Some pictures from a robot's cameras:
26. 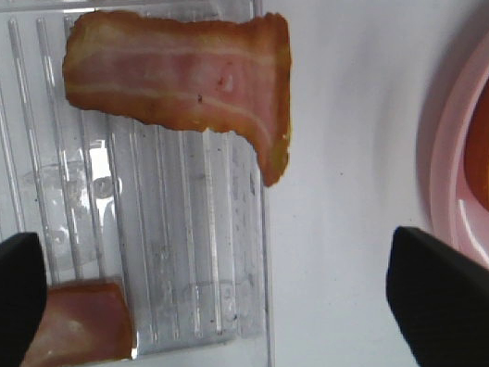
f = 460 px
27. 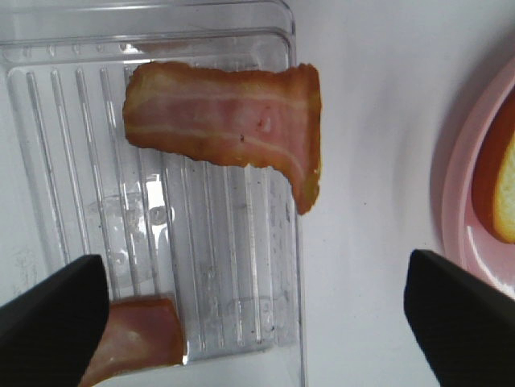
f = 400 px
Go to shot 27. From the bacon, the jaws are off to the right as seen in the photo.
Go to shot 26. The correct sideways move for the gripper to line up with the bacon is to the left.
